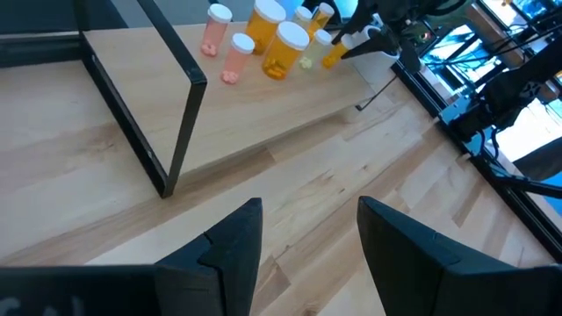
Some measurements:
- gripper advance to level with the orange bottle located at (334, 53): 402 millimetres
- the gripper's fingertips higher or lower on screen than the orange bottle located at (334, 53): lower
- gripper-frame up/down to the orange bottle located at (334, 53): 63 millimetres up
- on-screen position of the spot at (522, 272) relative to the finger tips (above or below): below
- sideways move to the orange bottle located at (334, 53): 71 millimetres right
